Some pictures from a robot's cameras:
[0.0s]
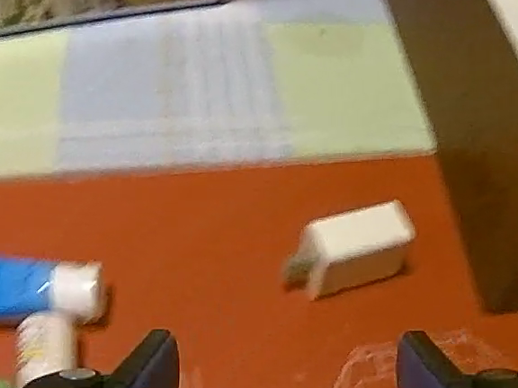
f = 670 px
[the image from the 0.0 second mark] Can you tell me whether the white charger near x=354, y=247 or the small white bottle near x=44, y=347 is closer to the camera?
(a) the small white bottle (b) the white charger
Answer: a
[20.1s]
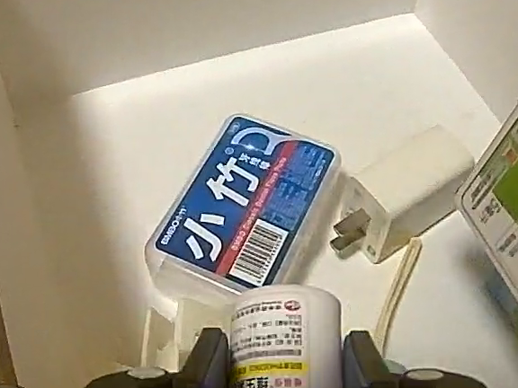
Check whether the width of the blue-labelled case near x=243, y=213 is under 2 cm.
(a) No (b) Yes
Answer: a
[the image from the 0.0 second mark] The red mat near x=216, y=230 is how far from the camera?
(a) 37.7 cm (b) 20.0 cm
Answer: a
